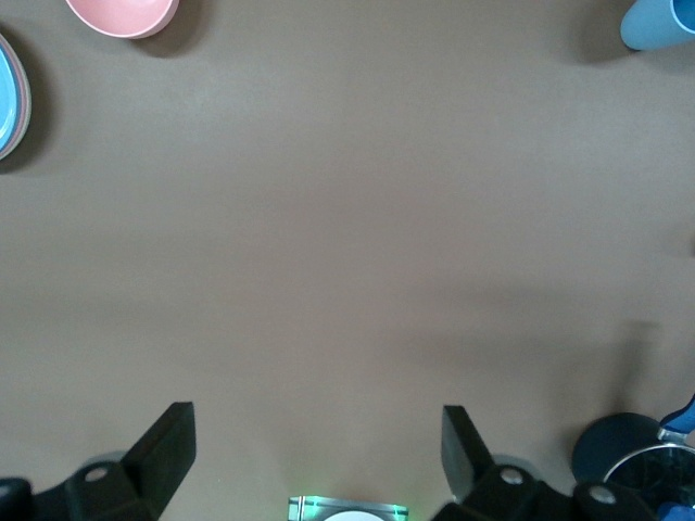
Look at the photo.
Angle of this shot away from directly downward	13 deg
